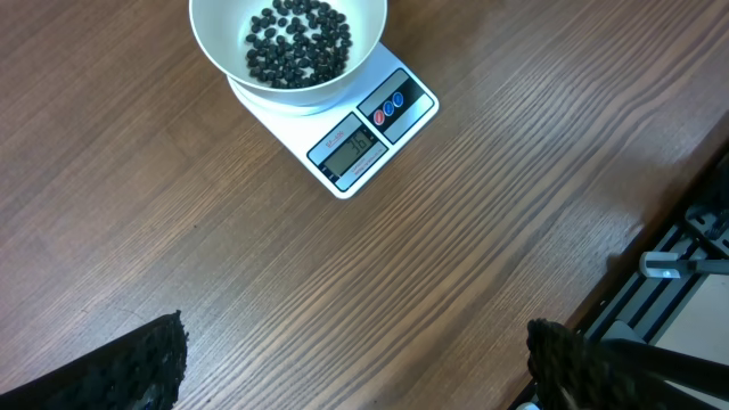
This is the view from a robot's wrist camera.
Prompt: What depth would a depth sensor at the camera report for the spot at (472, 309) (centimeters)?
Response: 37.7 cm.

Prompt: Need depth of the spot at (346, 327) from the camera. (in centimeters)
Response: 36.7 cm.

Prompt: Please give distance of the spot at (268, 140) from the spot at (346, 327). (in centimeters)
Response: 21.0 cm.

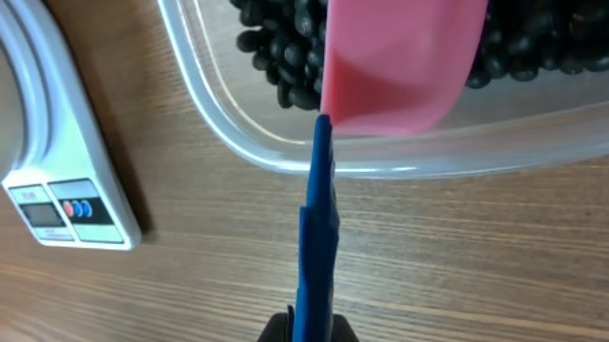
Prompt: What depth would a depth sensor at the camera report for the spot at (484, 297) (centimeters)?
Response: 20.3 cm.

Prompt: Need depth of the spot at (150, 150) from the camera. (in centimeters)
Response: 29.8 cm.

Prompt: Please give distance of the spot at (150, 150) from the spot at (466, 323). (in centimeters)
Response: 22.0 cm.

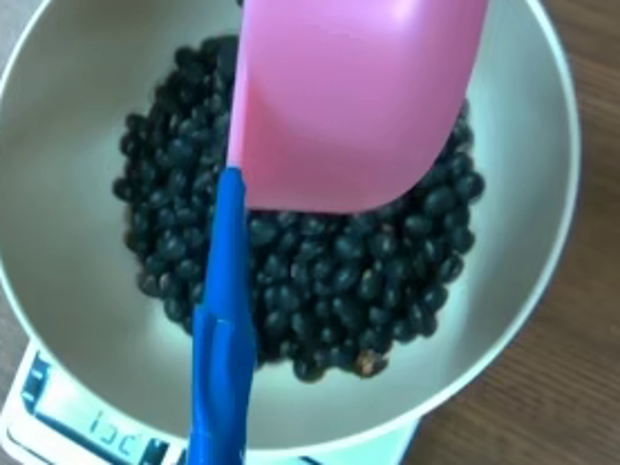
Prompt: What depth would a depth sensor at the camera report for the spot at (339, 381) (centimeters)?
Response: 24.0 cm.

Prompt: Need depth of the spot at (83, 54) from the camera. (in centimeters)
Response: 23.6 cm.

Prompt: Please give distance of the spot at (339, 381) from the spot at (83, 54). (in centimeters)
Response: 13.7 cm.

